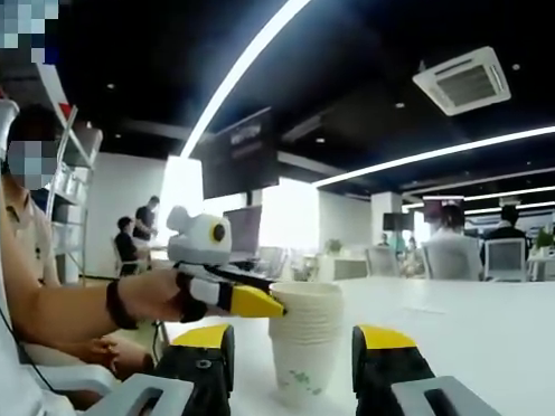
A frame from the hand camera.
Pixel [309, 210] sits 6.10 metres from the camera.
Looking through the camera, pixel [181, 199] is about 4.96 metres away.
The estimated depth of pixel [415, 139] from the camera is 3.50 metres.
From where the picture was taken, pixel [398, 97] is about 2.63 metres away.
